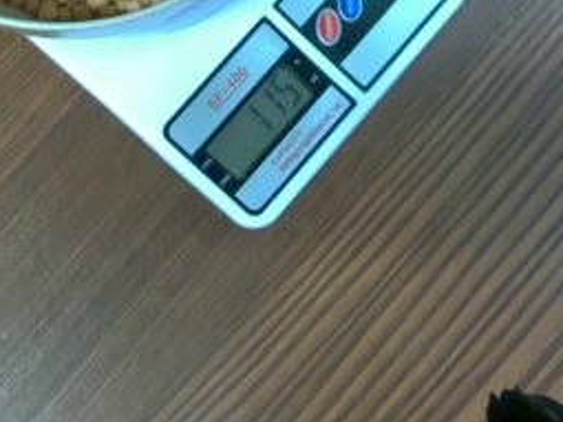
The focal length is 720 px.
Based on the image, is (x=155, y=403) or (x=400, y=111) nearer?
(x=155, y=403)

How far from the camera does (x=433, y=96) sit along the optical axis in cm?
33.7

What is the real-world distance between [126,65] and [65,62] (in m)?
0.026

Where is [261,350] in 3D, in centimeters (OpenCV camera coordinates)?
(-1.0, 6.1, 31.9)

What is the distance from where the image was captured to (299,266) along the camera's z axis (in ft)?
1.062

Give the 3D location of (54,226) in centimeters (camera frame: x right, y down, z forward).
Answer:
(-10.1, 0.7, 30.8)

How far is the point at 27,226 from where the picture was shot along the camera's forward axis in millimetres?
306

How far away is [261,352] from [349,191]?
81 mm

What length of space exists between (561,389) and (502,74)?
143 mm

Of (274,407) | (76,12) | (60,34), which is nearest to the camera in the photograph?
(60,34)

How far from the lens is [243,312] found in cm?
31.9

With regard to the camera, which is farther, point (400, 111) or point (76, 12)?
point (400, 111)

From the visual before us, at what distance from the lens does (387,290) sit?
12.96 inches

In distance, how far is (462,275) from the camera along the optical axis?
0.335 meters

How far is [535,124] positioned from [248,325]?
6.27 inches

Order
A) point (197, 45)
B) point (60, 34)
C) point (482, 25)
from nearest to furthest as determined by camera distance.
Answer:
1. point (60, 34)
2. point (197, 45)
3. point (482, 25)

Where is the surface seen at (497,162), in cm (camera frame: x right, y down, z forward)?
(9.6, -2.2, 34.0)

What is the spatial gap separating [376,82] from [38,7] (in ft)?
0.481

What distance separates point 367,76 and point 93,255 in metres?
0.143

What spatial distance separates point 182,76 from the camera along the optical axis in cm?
29.8

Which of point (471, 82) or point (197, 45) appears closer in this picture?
point (197, 45)

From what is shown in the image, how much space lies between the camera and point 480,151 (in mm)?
339

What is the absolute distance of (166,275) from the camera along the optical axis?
31.4cm
